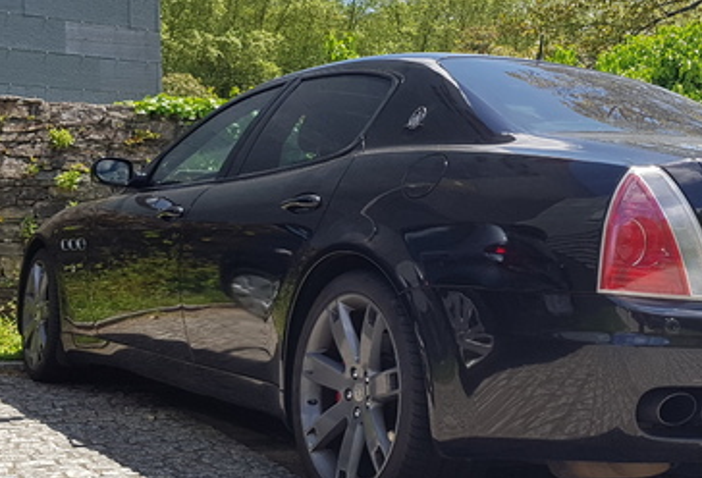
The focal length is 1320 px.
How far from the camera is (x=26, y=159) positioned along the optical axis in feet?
29.6

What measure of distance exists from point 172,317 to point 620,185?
7.78 ft

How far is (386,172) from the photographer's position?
4.20 m

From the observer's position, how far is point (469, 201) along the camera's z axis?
12.5ft

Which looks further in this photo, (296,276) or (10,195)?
(10,195)

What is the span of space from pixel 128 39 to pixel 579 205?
11766 mm

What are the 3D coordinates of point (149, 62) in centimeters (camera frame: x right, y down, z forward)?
(-224, -197, 1490)

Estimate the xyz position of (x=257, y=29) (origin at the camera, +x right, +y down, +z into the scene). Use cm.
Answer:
(-374, -839, 5312)

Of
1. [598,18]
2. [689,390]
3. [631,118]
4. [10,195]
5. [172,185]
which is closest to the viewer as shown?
[689,390]

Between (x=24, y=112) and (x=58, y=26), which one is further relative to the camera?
(x=58, y=26)

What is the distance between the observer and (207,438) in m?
5.41

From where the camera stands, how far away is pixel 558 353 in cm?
348

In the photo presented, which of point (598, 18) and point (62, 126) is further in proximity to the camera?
point (598, 18)

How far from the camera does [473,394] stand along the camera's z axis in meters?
3.65

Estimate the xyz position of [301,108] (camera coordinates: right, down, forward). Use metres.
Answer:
(-0.19, -0.50, 5.07)

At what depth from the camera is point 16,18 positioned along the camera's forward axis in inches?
550

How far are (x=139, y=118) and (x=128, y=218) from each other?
3.68m

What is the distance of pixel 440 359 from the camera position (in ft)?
12.3

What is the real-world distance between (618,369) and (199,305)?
7.05 ft

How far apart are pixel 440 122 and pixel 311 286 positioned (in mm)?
700

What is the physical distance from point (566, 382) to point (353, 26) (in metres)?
55.4

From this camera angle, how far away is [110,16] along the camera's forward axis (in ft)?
47.6

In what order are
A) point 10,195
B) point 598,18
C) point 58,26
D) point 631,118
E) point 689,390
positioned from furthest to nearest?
point 598,18 > point 58,26 > point 10,195 > point 631,118 > point 689,390
